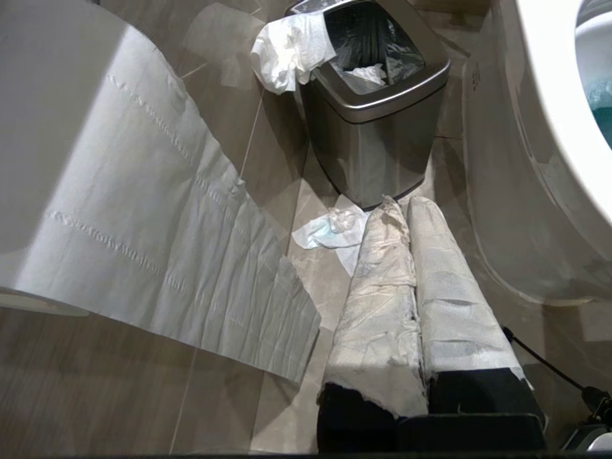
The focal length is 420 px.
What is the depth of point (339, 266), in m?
0.786
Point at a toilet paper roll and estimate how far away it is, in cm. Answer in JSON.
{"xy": [51, 160], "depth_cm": 13.9}
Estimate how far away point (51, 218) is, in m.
0.137
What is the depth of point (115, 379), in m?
0.313
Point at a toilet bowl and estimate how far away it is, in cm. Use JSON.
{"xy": [550, 160], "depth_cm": 38.2}
